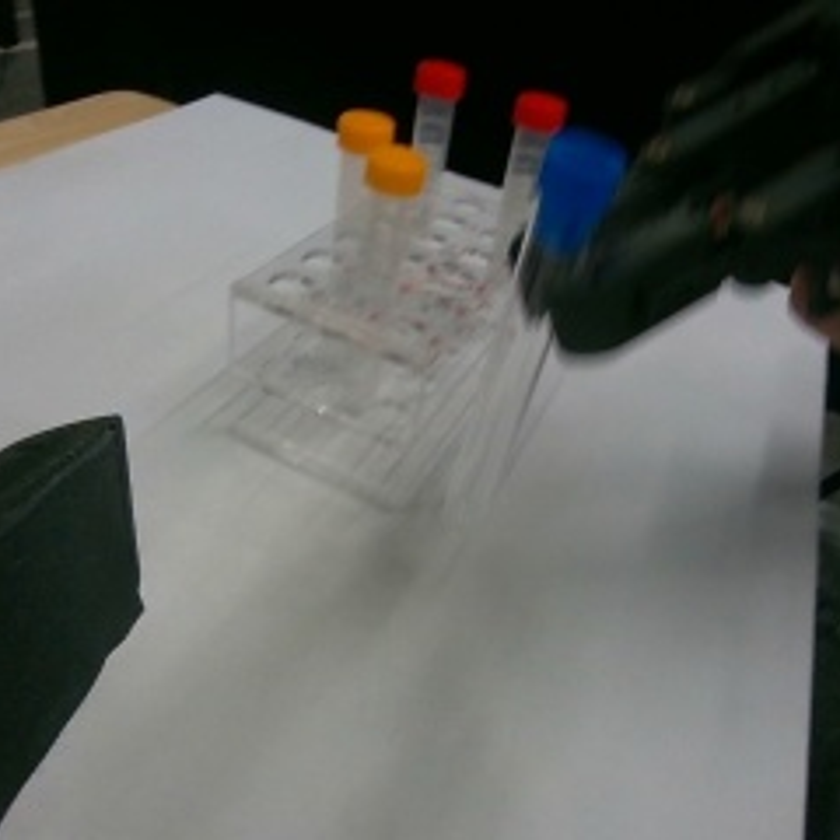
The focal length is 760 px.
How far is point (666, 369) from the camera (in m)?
0.414
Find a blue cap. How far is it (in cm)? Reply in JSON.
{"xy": [586, 162], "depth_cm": 15.2}
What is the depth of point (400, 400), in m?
0.327
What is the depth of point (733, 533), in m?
0.322
